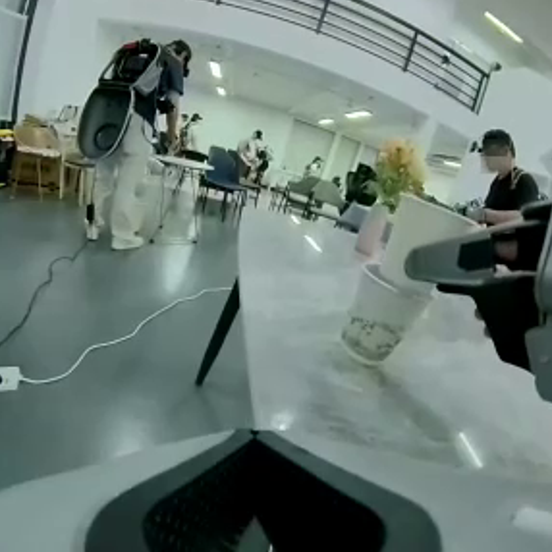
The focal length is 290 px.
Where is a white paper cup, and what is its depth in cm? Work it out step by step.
Location: (385, 311)
Opposite edges: (352, 305), (406, 331)
Apparent size = sqrt((406 - 352)^2 + (331 - 305)^2) = 60 px
Real size: about 5.7 cm
Depth = focal length * real size / apparent size = 290 * 5.7 / 60 = 27.6 cm
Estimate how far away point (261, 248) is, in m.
0.51
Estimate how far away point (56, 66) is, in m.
2.65
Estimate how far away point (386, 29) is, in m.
3.48
